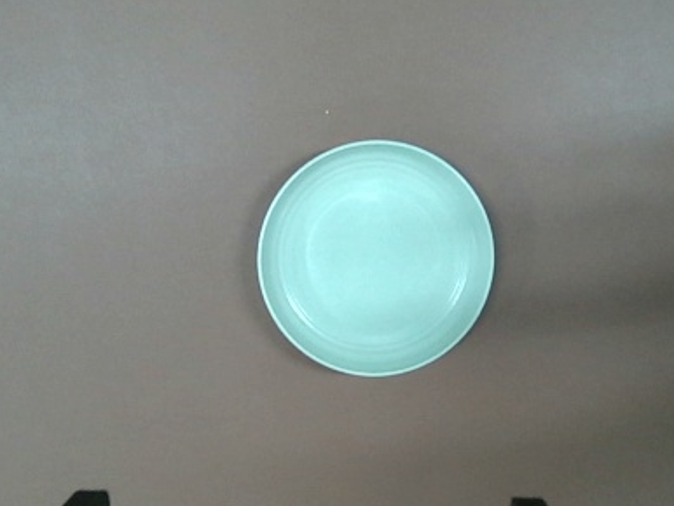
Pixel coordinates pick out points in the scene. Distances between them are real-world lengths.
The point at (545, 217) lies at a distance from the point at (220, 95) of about 274 mm.
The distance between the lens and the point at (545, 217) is 542 mm.
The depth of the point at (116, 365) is 560 mm.
